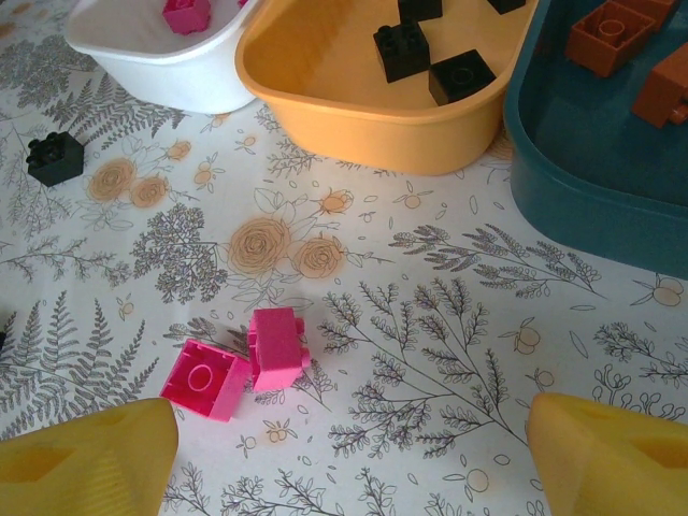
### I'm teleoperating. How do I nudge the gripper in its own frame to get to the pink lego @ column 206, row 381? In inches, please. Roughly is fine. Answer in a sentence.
Move 3 inches to the left, 3 inches down and 4 inches forward.

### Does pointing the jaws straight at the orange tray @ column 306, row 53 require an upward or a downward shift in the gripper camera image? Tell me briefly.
The gripper should go up.

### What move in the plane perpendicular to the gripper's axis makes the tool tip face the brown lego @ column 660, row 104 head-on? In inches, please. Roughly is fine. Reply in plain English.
7 inches to the right and 2 inches up to line up with the brown lego @ column 660, row 104.

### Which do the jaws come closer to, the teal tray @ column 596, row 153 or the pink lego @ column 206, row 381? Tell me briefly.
Go with the pink lego.

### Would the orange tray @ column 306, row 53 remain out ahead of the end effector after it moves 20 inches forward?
No

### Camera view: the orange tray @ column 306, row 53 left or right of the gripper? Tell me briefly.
Looks like left.

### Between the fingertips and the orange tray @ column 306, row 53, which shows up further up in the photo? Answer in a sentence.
The orange tray @ column 306, row 53 is further up in the photo.

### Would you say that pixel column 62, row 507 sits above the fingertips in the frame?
No.

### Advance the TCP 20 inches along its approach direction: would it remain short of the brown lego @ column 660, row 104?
No

